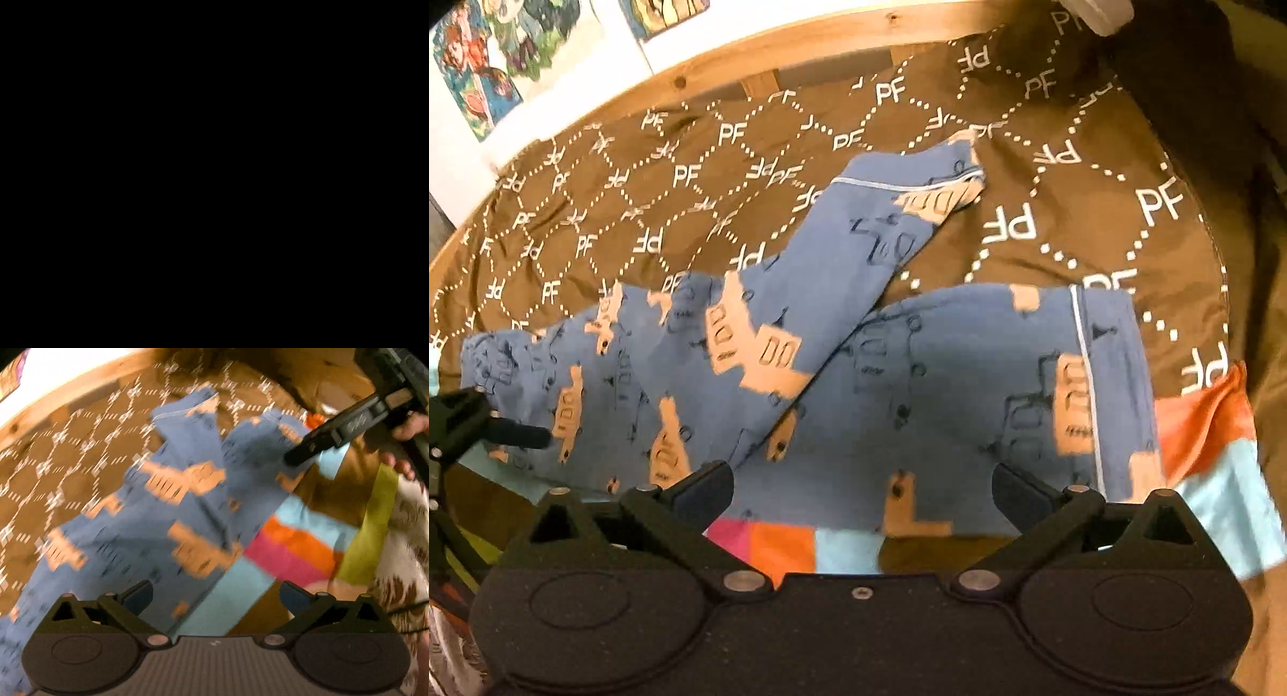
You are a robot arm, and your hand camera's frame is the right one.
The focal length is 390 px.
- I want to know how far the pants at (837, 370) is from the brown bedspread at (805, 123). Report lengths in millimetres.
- 306 millimeters
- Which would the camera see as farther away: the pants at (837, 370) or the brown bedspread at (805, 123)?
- the brown bedspread
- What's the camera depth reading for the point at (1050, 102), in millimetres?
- 237 millimeters
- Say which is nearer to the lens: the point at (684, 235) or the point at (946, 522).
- the point at (946, 522)
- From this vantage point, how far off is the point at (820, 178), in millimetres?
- 315 millimeters
